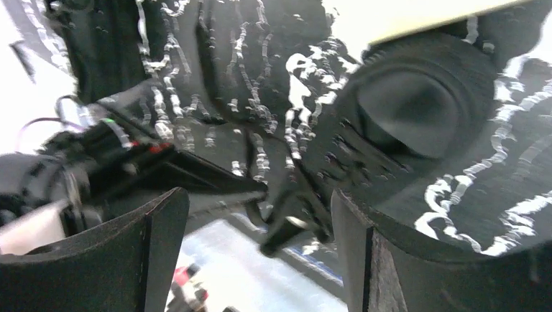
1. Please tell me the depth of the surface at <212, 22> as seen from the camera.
27 cm.
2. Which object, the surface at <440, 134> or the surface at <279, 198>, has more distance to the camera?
The surface at <279, 198>.
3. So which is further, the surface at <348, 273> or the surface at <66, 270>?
The surface at <348, 273>.
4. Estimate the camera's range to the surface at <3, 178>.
22 cm.
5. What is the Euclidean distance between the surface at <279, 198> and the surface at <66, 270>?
22 cm.
